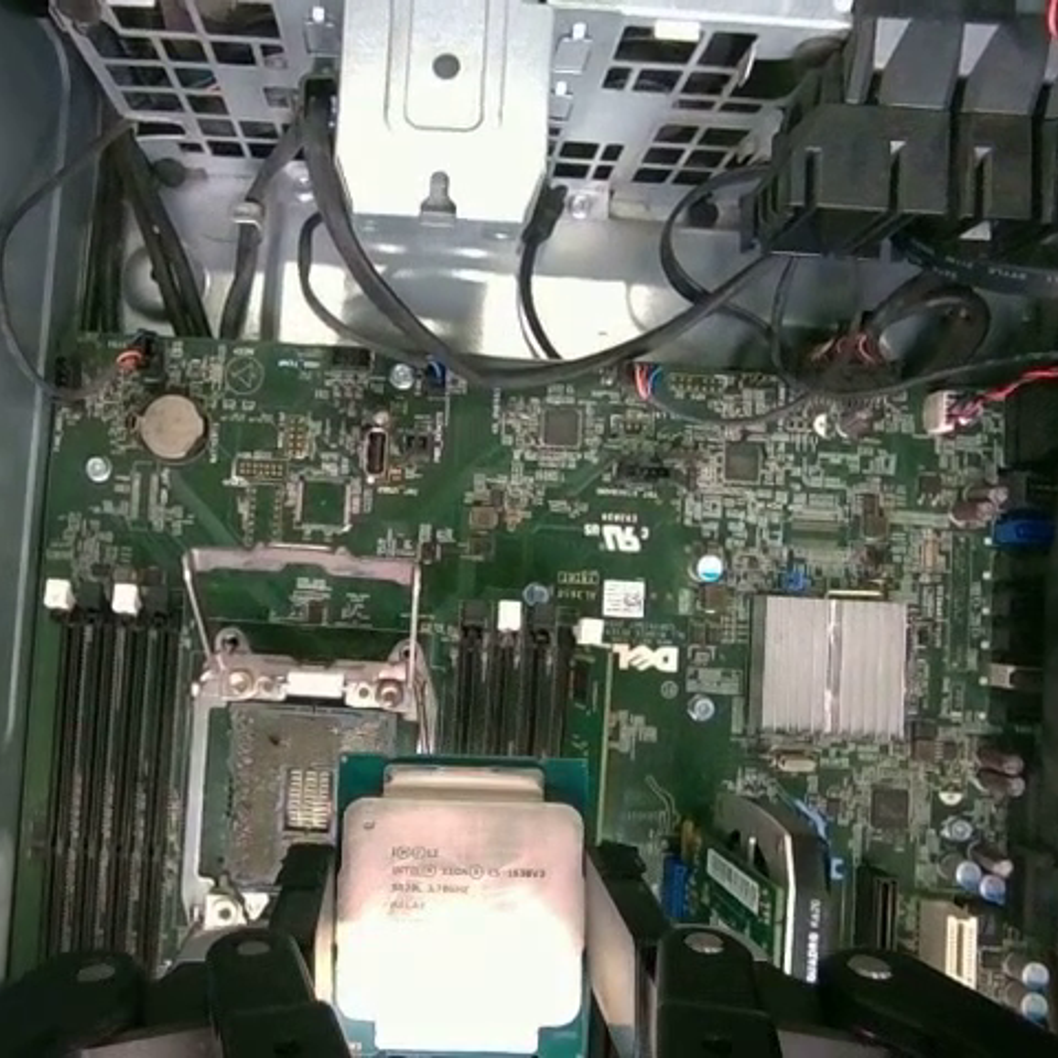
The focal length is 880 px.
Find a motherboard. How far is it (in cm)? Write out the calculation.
Position in the image: (318, 556)
Edges: (33, 651), (1004, 687)
Apparent size = √((1004 - 33)² + (687 - 651)²) = 972 px
True size ≈ 30.6 cm
Distance = focal length × true size / apparent size = 880 × 30.6 / 972 = 27.7 cm
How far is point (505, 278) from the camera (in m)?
0.294
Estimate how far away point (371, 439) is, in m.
0.267
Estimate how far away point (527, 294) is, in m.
0.283
